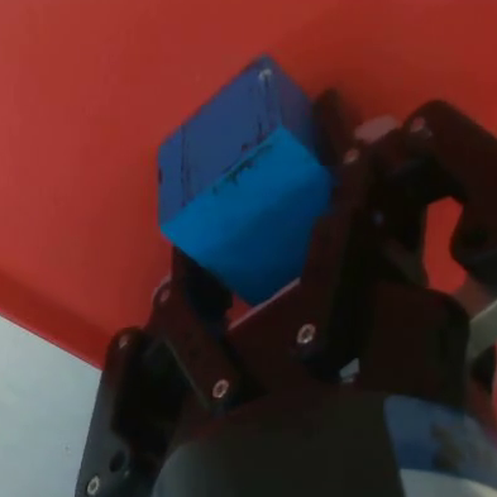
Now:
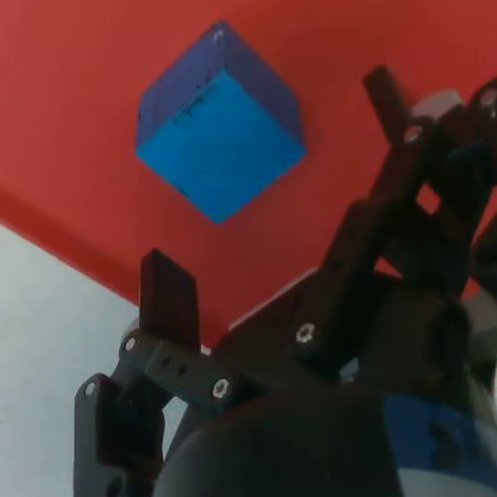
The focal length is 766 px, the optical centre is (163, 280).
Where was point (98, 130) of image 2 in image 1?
[101, 190]
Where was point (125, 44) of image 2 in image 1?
[139, 85]
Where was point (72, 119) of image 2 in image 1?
[69, 176]
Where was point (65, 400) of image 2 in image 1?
[55, 494]
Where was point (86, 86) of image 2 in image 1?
[88, 137]
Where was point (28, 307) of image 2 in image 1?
[12, 394]
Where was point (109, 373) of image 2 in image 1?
hidden
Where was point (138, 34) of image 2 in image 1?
[156, 73]
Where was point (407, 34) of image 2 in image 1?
out of view
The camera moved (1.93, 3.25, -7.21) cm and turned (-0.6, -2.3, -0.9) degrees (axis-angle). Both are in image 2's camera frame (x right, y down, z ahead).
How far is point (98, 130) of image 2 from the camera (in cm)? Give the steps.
Same point in image 1: (101, 190)
Lens distortion: small
Corrected for the turn = (101, 190) rotated by (0.6, 2.3, 0.9) degrees = (133, 181)
Disparity in y = 181 - 130 = 51 px
Pixels from centre = 181 - 280 = -99 px
Depth = (focal length × move down - pixels from centre × move ahead) / disparity = (766 × 3.25 - (-99) × (-7.21)) / 51 = (2489.5 - 713.79) / 51 = 1775.71 / 51 = 34.8 cm
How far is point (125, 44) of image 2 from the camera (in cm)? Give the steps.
Same point in image 1: (139, 85)
Lens distortion: small
Corrected for the turn = (139, 85) rotated by (0.6, 2.3, 0.9) degrees = (173, 76)
Disparity in x = 173 - 125 = 48 px
Pixels from centre = 173 - 163 = 10 px
Depth = (focal length × move right - pixels from centre × move ahead) / disparity = (766 × 1.93 - 10 × (-7.21)) / 48 = (1478.38 - (-72.1)) / 48 = 1550.48 / 48 = 32.3 cm
